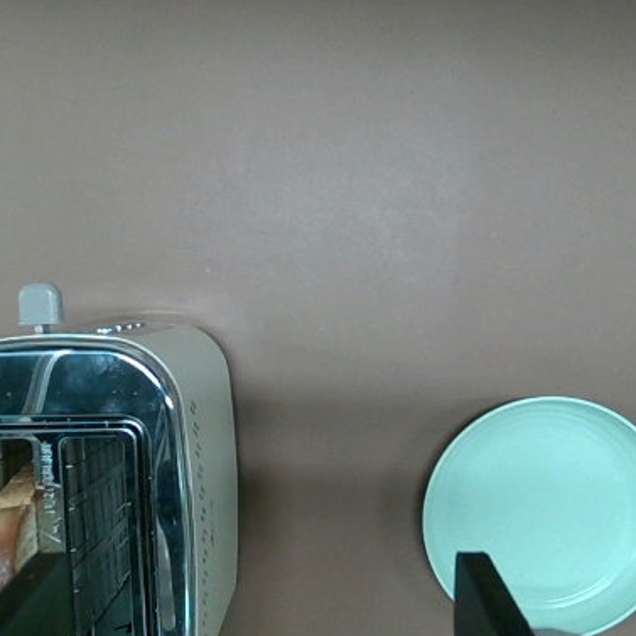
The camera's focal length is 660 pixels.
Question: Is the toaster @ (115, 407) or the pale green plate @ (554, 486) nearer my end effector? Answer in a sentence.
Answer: It would be the toaster.

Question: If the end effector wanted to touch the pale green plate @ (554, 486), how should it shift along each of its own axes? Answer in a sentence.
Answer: It's 0.212 m right, 0.107 m down and 0.358 m forward in the gripper's frame.

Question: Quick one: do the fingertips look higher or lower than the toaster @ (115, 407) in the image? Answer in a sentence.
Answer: In the image, the fingertips appear lower than the toaster @ (115, 407).

